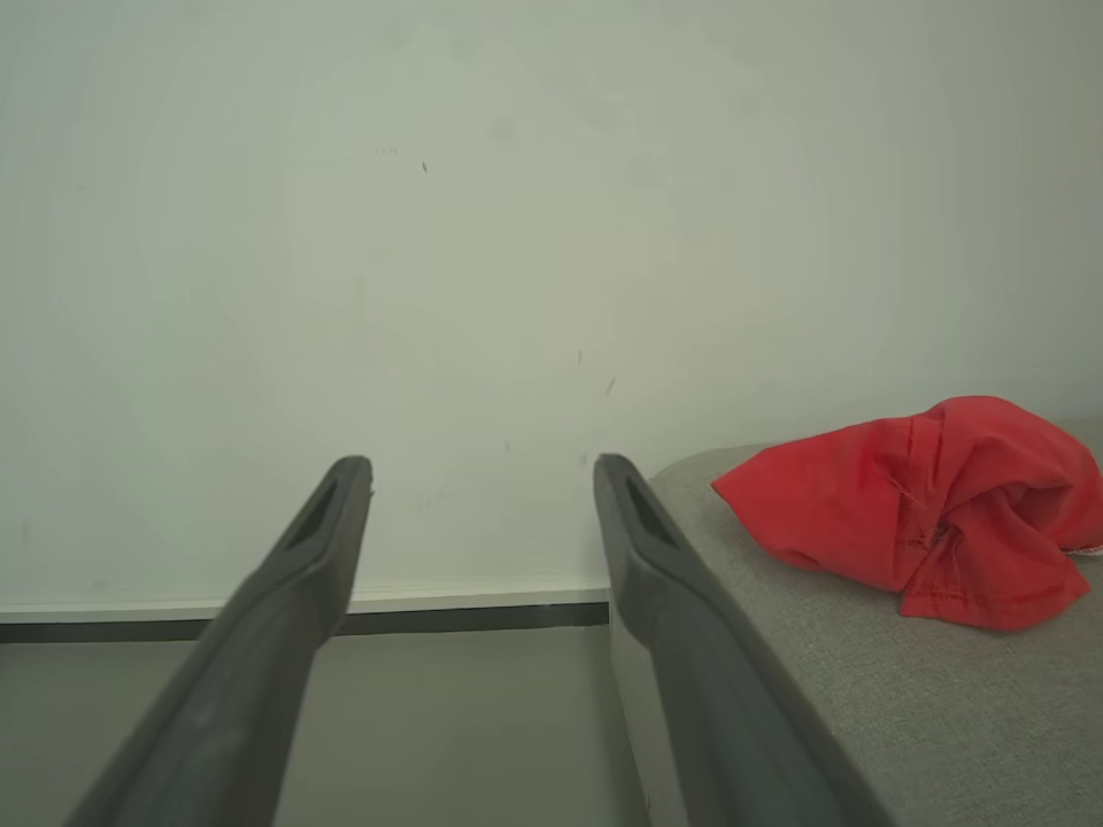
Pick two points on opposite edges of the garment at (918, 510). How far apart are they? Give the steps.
True size ≈ 11.3 cm
Edge pixels: (884, 589), (969, 397)
Apparent size = √((969 − 884)² + (589 − 397)²) = 210 px
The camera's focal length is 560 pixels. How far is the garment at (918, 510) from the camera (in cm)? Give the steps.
Distance from the camera = focal length × true size ÷ apparent size = 560 × 11.3 ÷ 210 = 30.1 cm
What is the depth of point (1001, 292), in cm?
56.1
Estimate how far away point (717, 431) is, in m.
0.637
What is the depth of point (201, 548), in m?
0.721
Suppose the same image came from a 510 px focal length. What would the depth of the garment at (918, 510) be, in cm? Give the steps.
Distance from the camera = focal length × true size ÷ apparent size = 510 × 11.3 ÷ 210 = 27.4 cm
